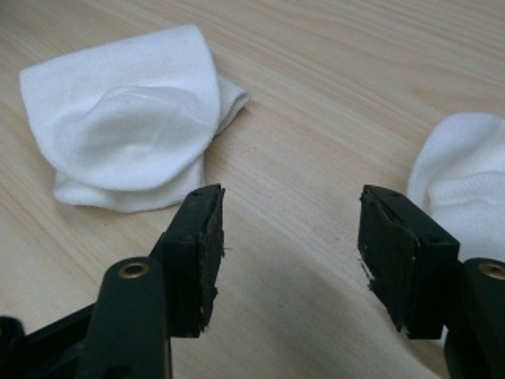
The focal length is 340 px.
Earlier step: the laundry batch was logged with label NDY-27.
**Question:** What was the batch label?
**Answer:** NDY-27

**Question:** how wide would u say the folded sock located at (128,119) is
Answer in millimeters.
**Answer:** It's about 92 mm across.

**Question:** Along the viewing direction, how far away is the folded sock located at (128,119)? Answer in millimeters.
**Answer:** 134 mm.

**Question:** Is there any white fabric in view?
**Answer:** Yes, there is.

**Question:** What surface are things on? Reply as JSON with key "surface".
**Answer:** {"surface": "light wood-grain surface"}

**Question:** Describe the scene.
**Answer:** Two white, folded fabric items that look like socks lie on a light wood-grain surface, one at the upper left and one partly cut off at the right edge. The two black jaws of a gripper reach in from the bottom, with nothing held between them.

